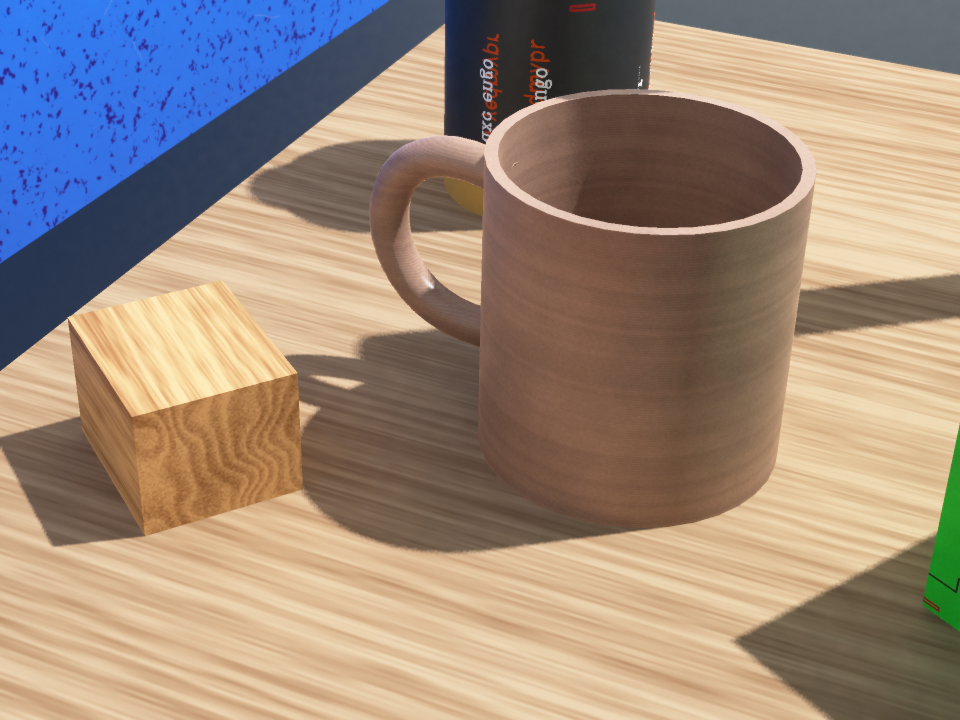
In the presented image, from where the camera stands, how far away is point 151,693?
343 mm

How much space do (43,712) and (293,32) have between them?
0.728 metres

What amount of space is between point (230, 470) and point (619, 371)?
0.300ft

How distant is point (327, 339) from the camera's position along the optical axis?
457mm

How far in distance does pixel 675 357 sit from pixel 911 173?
214 millimetres

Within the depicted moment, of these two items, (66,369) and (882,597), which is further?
(66,369)

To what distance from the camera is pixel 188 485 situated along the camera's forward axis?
0.384 m

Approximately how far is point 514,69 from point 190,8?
0.466 meters

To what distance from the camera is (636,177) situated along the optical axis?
42.1cm

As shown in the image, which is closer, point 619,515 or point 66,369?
point 619,515

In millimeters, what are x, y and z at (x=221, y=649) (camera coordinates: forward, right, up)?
(354, -53, -60)

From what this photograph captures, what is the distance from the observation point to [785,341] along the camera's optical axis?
38.5 cm

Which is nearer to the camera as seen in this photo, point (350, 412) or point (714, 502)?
point (714, 502)

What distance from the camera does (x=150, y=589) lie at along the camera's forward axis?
37.0 centimetres

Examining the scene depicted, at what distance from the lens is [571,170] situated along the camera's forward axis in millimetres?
416

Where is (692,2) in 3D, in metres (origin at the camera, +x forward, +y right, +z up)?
(0.675, 0.084, 0.141)

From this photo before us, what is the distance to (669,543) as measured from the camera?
38.6 centimetres
